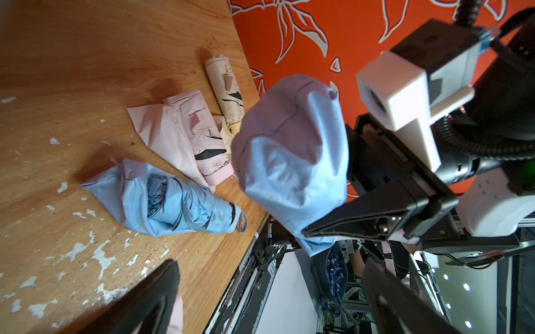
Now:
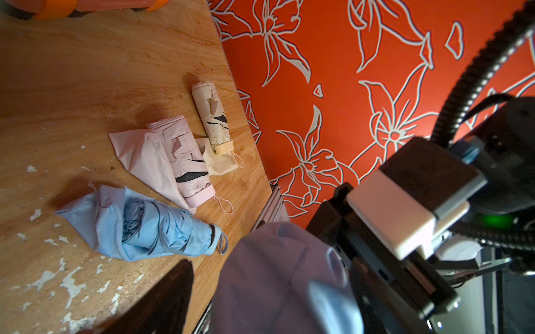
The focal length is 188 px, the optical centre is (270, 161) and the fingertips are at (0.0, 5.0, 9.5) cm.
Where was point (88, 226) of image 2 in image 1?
[114, 200]
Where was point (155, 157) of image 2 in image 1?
[174, 132]
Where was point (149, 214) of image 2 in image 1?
[172, 189]
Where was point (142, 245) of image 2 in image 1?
[166, 220]
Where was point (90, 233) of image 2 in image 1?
[116, 207]
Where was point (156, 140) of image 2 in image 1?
[174, 115]
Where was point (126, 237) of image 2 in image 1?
[151, 211]
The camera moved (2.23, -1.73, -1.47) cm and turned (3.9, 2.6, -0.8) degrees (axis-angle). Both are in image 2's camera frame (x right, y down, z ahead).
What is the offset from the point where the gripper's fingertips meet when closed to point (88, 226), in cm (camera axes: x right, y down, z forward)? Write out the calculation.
Match in image 1: (114, 200)
Lens distortion: small, but non-square pixels can throw off triangulation
Depth by eye ≈ 21.0 cm
Right of the camera ≈ -20.4 cm
Down from the camera ≈ 6.8 cm
Offset = (right, down, depth) − fingertips = (-20.4, 6.8, 21.0) − (0.0, 5.0, 9.5) = (-20.4, 1.8, 11.5) cm
Between the fingers? no
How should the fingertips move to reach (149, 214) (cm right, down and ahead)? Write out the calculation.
Match in image 1: (172, 189)
Lens distortion: small, but non-square pixels can throw off triangulation
Depth by eye ≈ 24.4 cm
Right of the camera ≈ -15.8 cm
Down from the camera ≈ 6.4 cm
Offset = (right, down, depth) − fingertips = (-15.8, 6.4, 24.4) − (0.0, 5.0, 9.5) = (-15.8, 1.4, 14.9) cm
Between the fingers? no
